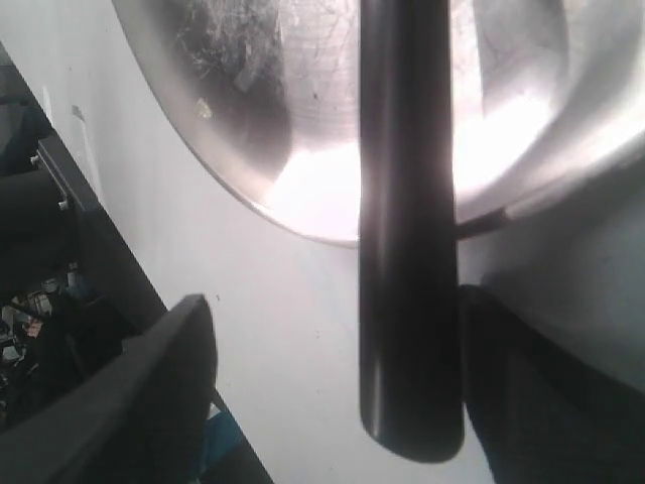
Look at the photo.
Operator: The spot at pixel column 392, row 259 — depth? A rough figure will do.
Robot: In camera coordinates, the spot at pixel column 392, row 259 has a depth of 9 centimeters.
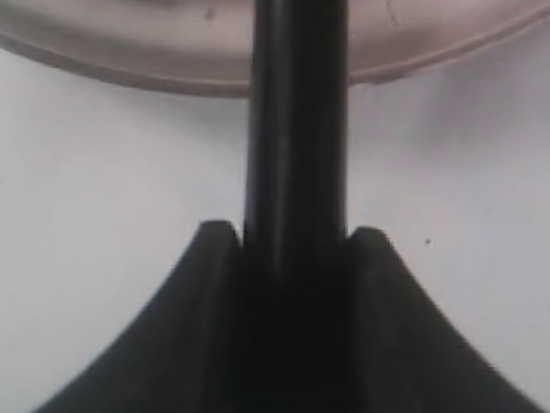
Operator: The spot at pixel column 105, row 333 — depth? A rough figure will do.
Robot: In camera coordinates, the spot at pixel column 105, row 333 has a depth of 20 centimeters.
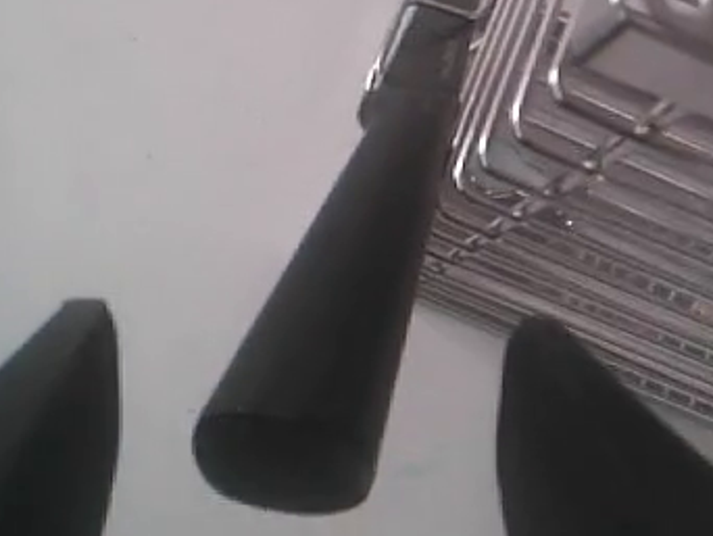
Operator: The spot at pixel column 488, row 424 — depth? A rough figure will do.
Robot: In camera coordinates, the spot at pixel column 488, row 424 has a depth of 32 centimeters.
